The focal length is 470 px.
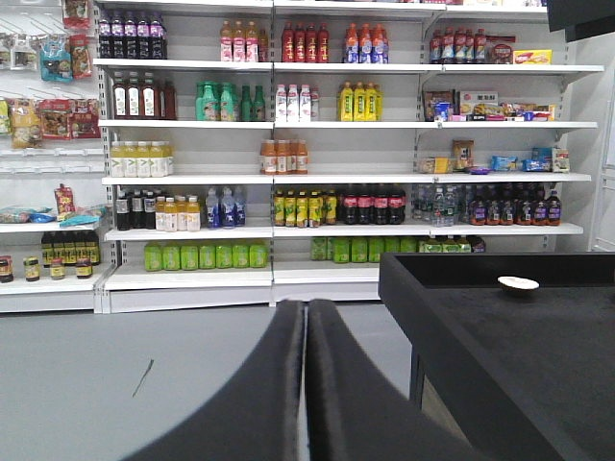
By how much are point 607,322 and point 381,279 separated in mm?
416

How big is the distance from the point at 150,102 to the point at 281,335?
2530 mm

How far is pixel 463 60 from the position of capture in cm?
261.6

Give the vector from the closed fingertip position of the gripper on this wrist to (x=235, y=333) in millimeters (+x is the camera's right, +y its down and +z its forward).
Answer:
(-331, 539, 2183)

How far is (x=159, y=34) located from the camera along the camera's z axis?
7.818ft

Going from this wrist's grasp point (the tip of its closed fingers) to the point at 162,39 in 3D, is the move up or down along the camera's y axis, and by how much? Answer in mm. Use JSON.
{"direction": "up", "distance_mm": 921}

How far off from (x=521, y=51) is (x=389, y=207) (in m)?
1.105

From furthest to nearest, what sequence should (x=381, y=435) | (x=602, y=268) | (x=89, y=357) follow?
(x=89, y=357) → (x=602, y=268) → (x=381, y=435)

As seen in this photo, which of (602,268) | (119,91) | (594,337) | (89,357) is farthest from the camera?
(119,91)

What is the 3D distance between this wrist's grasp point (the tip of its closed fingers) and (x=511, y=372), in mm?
654

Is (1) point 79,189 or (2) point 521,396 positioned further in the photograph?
(1) point 79,189

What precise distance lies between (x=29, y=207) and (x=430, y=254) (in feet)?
8.298

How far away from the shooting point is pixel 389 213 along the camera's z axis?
9.043ft

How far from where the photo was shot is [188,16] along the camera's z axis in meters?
2.607

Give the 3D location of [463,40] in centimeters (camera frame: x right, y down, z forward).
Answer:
(86.3, -95.2, 259.3)

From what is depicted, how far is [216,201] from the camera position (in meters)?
2.621

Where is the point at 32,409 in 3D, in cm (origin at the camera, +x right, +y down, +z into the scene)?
(-96.3, 68.7, 170.5)

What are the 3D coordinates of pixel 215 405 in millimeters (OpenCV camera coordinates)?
(-13, 28, 72)

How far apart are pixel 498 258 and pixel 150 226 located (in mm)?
2038

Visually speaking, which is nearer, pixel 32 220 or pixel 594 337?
pixel 594 337

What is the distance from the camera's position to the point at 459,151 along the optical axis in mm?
2846

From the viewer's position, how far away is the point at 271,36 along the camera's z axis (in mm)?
2660

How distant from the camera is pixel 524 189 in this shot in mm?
2839

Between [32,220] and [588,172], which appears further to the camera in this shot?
[588,172]

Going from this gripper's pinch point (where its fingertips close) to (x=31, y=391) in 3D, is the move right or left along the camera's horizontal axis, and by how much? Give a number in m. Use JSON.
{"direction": "left", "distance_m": 1.028}

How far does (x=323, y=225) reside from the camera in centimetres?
274.3

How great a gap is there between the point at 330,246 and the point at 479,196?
93.6 cm
